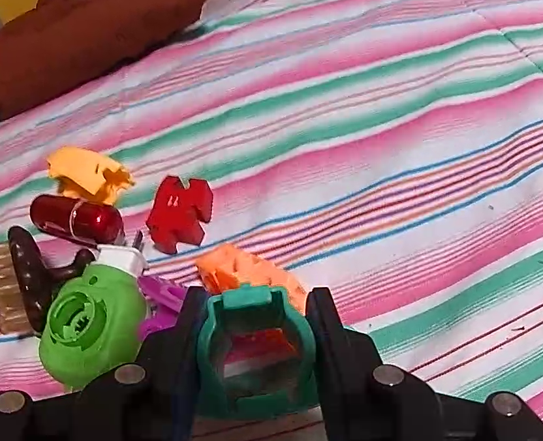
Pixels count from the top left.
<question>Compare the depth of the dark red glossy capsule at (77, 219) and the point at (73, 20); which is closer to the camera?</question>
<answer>dark red glossy capsule at (77, 219)</answer>
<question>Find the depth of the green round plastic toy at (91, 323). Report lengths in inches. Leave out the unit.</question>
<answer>6.2</answer>
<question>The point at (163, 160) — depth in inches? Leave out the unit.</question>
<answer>10.3</answer>
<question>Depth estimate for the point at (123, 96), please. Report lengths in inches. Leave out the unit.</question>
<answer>12.2</answer>
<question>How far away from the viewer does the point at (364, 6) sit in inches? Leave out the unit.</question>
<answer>12.5</answer>
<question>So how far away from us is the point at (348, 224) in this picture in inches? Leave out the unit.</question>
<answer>8.2</answer>
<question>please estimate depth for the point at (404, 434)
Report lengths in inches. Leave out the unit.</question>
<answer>2.5</answer>
